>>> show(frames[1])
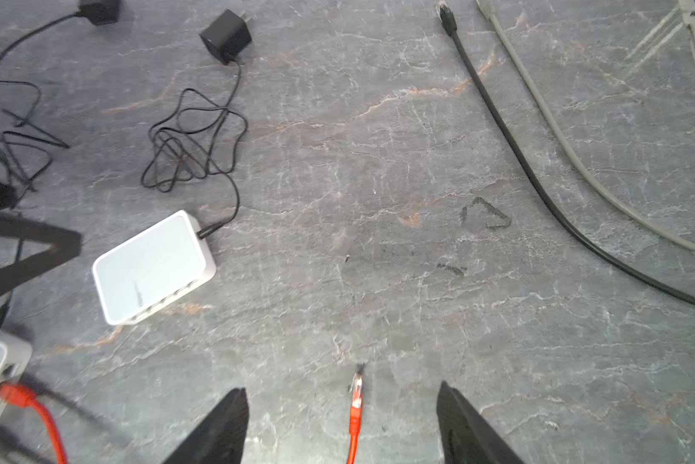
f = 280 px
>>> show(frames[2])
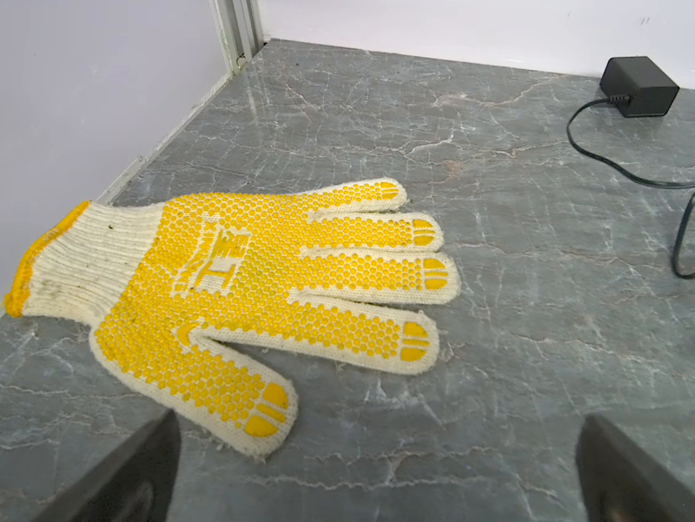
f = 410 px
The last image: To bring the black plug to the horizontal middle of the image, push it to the left.
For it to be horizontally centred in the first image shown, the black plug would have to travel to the right.
